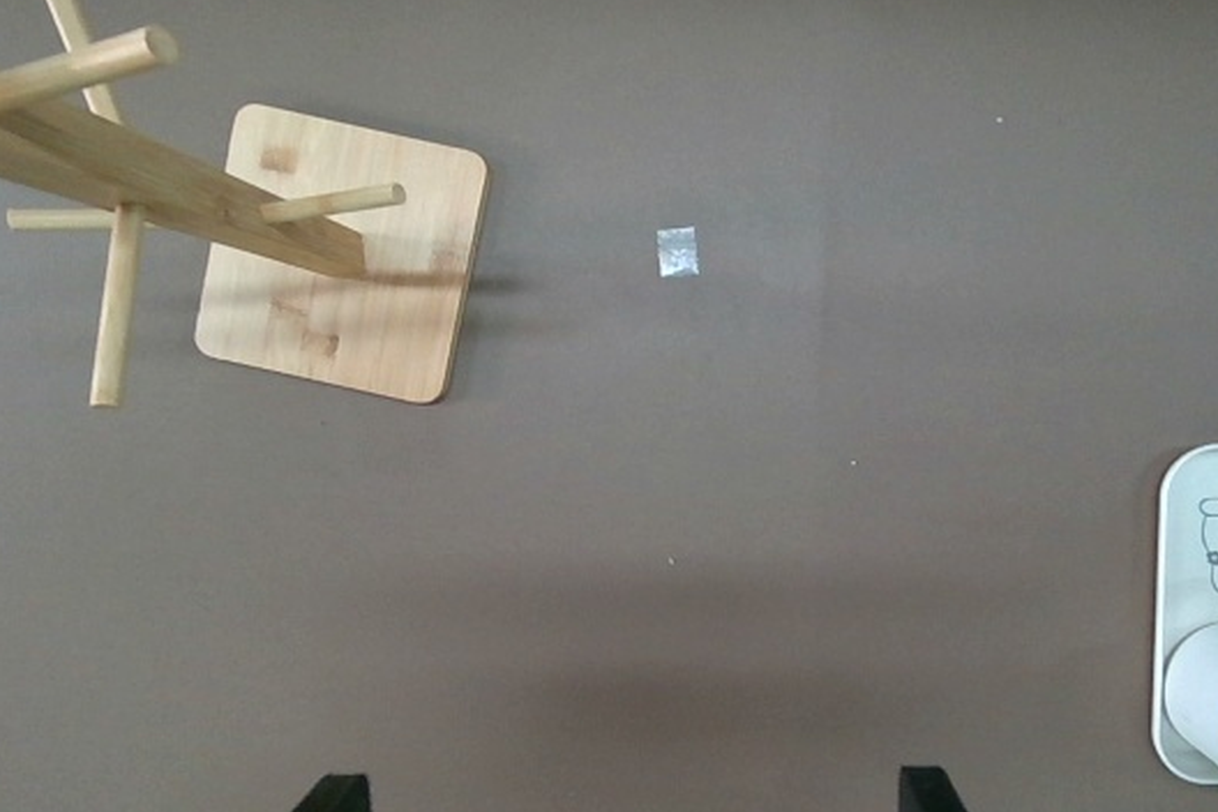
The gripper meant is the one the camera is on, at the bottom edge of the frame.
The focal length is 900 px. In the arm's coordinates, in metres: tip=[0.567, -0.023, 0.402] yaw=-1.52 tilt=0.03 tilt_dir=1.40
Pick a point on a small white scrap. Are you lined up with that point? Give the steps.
Small white scrap: at (677, 241)
Going straight down, the gripper lands at: (698, 498)
Offset right in the image ~ -0.010 m
Offset up in the image ~ 0.162 m
Image right, in the arm's axes = (cos(yaw), sin(yaw)) = (cos(-1.52), sin(-1.52)) = (0.051, -0.999)
Image up, in the arm's axes = (-sin(yaw), cos(yaw)) = (0.999, 0.051)
Move = offset right * image right + offset up * image up = -0.010 * (0.051, -0.999) + 0.162 * (0.999, 0.051) = (0.161, 0.018) m
Goal = tip + move = (0.567, -0.023) + (0.161, 0.018) = (0.728, -0.005) m
Distance to move = sqrt(0.161**2 + 0.018**2) = 0.162 m
Lined up (within 0.02 m)? 0.162 >= 0.02, so no
